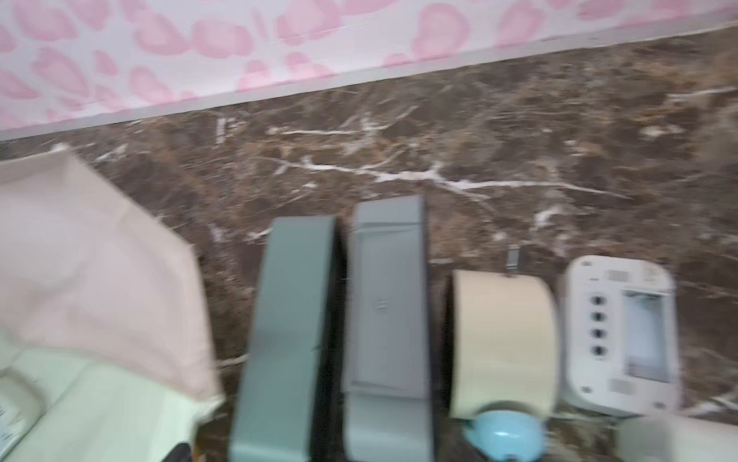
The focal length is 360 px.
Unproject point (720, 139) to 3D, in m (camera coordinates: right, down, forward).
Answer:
(0.265, -0.063, 0.326)

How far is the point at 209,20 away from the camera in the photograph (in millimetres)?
400

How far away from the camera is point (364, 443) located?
6.82 inches

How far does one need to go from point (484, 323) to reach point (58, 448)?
350mm

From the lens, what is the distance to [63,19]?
15.56 inches

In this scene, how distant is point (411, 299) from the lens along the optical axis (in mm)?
195

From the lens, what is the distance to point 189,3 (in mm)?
385

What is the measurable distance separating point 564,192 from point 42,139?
68.1 cm

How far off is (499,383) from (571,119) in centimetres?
25.4

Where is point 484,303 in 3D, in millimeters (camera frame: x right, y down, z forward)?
(62, 38, 210)

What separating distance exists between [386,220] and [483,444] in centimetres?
12.4

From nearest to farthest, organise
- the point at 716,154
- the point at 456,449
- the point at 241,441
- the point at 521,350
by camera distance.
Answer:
the point at 456,449 < the point at 241,441 < the point at 521,350 < the point at 716,154

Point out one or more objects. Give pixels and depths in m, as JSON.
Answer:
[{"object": "bench", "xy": [584, 146], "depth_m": 0.342}]

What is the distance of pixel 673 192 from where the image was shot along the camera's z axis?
1.025 ft

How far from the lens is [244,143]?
1.353 feet

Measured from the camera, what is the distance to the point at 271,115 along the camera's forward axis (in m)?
0.425

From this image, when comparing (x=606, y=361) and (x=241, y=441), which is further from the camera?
(x=606, y=361)

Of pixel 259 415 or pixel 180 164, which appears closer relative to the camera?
pixel 259 415
